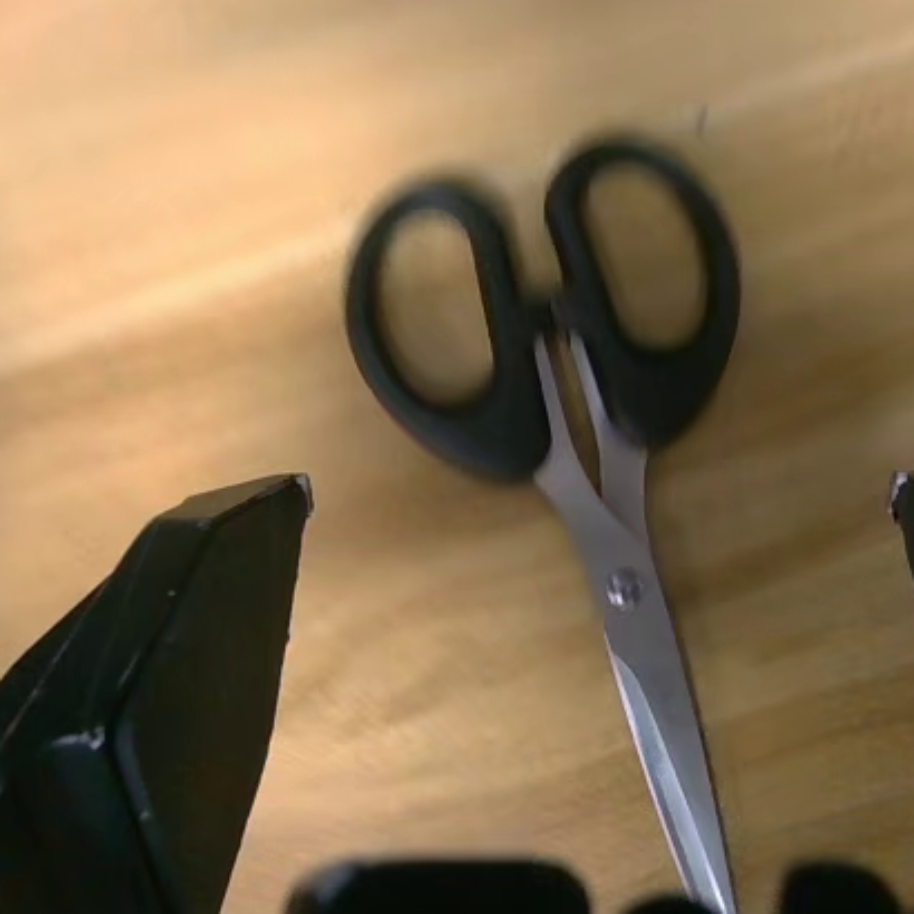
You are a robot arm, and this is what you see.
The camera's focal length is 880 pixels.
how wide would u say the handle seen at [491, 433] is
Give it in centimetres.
3.3
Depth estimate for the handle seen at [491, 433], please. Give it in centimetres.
16.0
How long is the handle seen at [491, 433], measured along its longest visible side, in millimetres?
59
